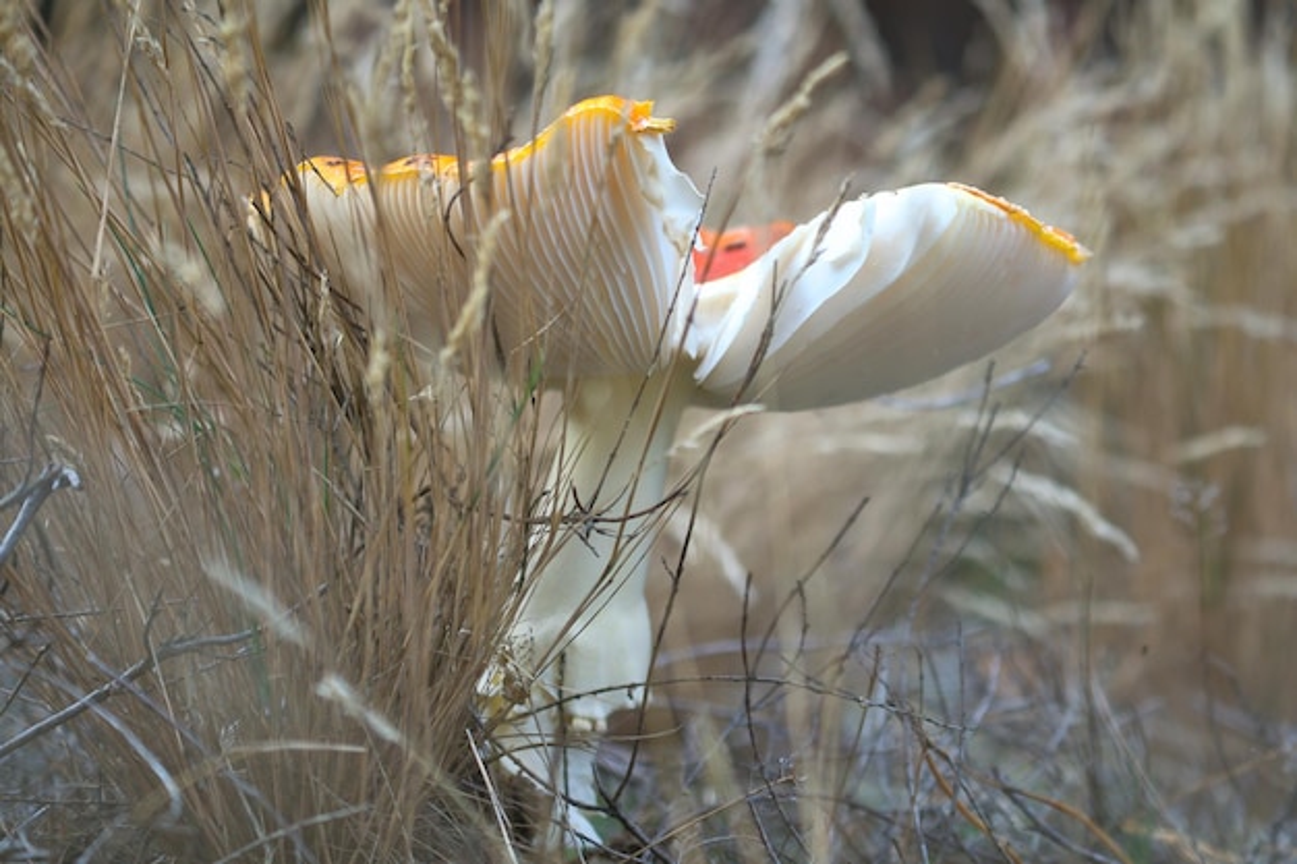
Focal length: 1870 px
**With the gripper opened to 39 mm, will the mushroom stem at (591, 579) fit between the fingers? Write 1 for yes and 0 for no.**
1

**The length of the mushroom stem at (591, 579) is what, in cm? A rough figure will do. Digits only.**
9

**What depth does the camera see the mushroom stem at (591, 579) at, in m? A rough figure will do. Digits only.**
0.36

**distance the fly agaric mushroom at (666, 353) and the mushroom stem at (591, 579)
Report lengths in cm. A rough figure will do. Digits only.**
5

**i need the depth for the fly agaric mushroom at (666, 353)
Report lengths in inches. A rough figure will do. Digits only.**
14

